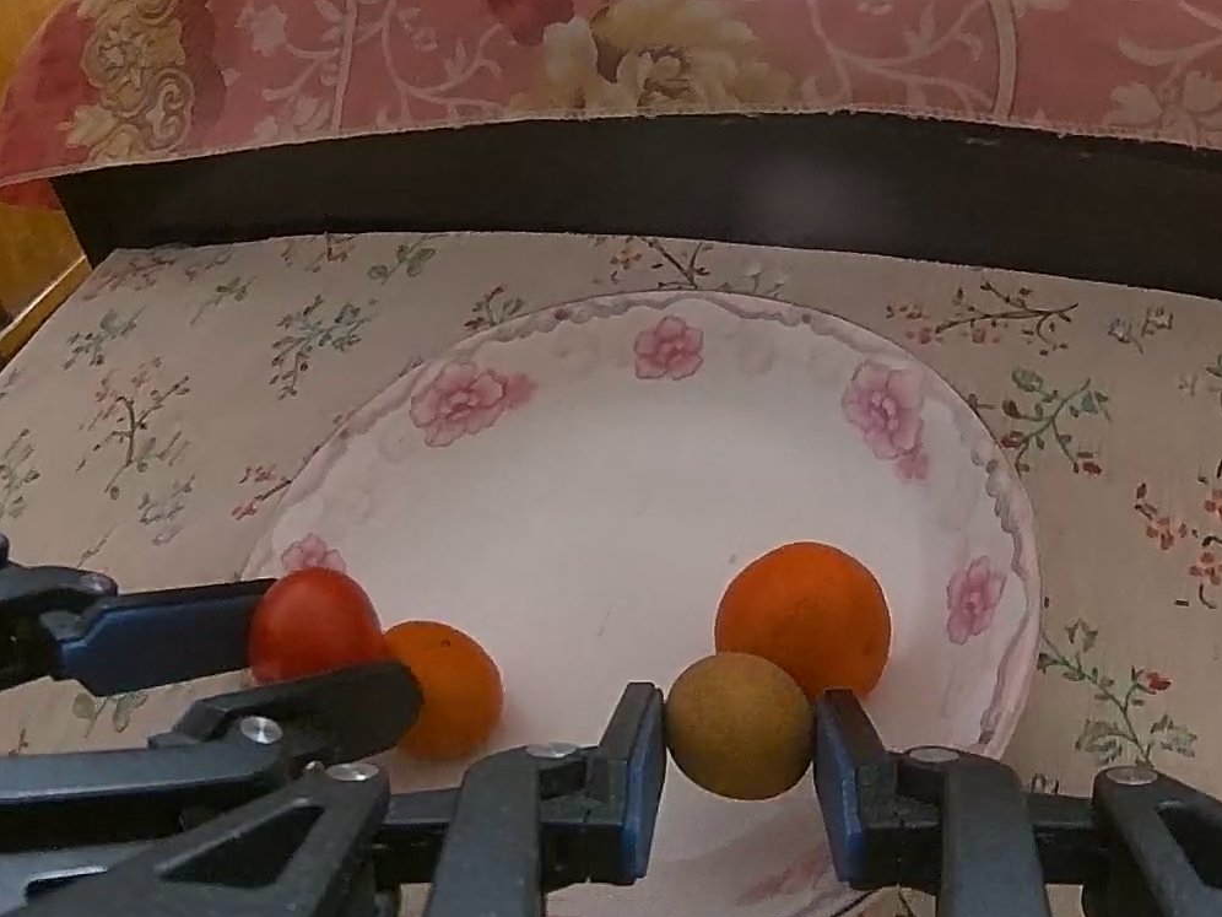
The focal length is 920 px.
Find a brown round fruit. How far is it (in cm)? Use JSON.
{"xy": [737, 726], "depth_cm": 13.3}
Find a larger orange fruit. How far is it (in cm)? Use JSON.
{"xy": [804, 616], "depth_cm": 17.2}
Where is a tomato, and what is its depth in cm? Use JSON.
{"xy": [313, 622], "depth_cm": 15.9}
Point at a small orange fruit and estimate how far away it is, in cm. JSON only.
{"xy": [449, 689], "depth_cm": 18.0}
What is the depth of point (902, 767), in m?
0.104
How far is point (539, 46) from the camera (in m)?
0.281
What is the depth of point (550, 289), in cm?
31.6
